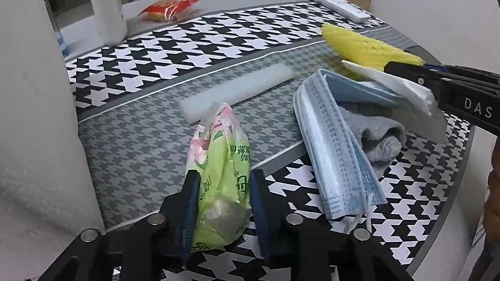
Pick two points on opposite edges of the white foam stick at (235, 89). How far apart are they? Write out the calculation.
Real size: about 2.1 cm
Endpoints: (232, 79), (240, 102)
Apparent size = sqrt((240 - 232)^2 + (102 - 79)^2) = 24 px
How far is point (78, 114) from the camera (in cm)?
17.8
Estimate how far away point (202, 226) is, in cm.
9.4
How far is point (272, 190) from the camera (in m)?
0.134
